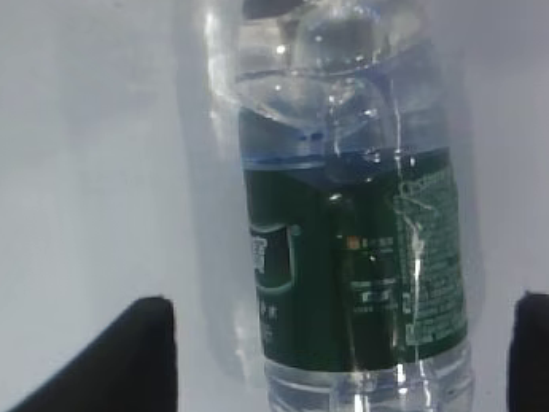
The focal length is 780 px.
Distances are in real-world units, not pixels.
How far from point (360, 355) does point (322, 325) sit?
0.012m

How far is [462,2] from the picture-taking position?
251 millimetres

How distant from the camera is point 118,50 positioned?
0.249 metres

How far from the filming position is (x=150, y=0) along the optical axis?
247 mm

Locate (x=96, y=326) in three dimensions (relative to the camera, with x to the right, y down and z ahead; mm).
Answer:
(-57, 38, 261)

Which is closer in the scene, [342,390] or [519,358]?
[519,358]

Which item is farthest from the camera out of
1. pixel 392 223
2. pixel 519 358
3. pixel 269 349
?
pixel 269 349

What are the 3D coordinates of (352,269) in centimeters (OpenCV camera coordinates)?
(2.0, 1.6, 20.3)

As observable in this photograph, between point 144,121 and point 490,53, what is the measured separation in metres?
0.116

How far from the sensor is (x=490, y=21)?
253 mm

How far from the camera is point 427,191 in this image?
0.205 metres

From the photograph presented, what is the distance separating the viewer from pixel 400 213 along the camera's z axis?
202 mm

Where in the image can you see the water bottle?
(347, 190)

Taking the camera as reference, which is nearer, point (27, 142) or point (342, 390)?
point (342, 390)

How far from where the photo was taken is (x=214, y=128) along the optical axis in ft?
0.832

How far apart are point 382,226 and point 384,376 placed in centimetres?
3.9

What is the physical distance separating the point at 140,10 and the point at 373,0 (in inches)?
3.30

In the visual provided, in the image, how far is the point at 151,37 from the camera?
0.816 feet
